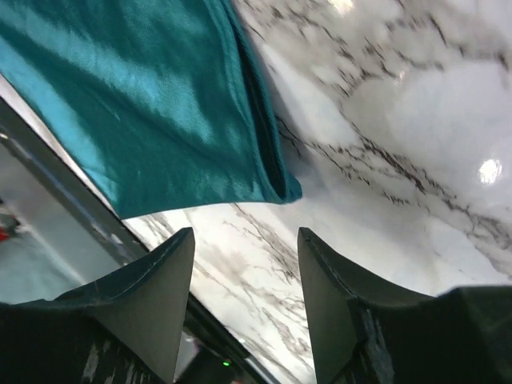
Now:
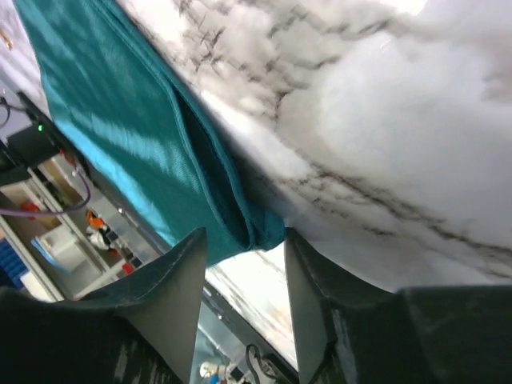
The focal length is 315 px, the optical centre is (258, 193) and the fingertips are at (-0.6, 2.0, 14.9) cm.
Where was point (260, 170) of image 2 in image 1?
[294, 131]
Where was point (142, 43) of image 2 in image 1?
out of view
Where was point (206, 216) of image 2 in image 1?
[184, 162]
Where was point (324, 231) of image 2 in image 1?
[337, 192]
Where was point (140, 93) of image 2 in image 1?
[158, 16]
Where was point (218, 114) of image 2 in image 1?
[273, 71]
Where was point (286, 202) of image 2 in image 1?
[308, 163]
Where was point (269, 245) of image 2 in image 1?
[286, 200]
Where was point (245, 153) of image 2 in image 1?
[285, 113]
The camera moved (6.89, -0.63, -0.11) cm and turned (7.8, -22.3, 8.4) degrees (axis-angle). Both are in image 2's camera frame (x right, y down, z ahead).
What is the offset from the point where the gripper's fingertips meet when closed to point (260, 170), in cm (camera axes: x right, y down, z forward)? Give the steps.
Match in image 1: (294, 131)
Lens distortion: small
With the camera's turn undone = (294, 131) rotated by (-7.8, 22.3, -8.4) degrees = (421, 155)
Shift in x = 421 - 260 = 161 px
Pixels from centre = 421 - 258 = 163 px
Depth = (focal length × move right - pixels from centre × move ahead) / shift = (315 × 6.89 - 163 × (-0.11)) / 161 = (2170.35 - (-17.93)) / 161 = 2188.28 / 161 = 13.6 cm
Right of the camera = (x - centre x) × depth / focal length = (260 - 258) × 13.6 / 315 = 0.1 cm
Down from the camera = (y - centre y) × depth / focal length = (170 - 193) × 13.6 / 315 = -1.0 cm
Offset = (right, down, depth) - fingertips = (0.1, -1.0, 13.6) - (-0.6, 2.0, 14.9) = (0.7, -3.0, -1.3) cm
Would closing now pinch that exact spot? no
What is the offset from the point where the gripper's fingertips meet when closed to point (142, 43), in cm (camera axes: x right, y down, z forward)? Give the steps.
Match in image 1: out of view, so can't triangulate
Estimated depth ≈ 13.4 cm
Right of the camera = (x - centre x) × depth / focal length = (142 - 258) × 13.4 / 315 = -4.9 cm
Down from the camera = (y - centre y) × depth / focal length = (43 - 193) × 13.4 / 315 = -6.4 cm
Offset = (right, down, depth) - fingertips = (-4.9, -6.4, 13.4) - (-0.6, 2.0, 14.9) = (-4.3, -8.4, -1.5) cm
Would closing now pinch that exact spot? no
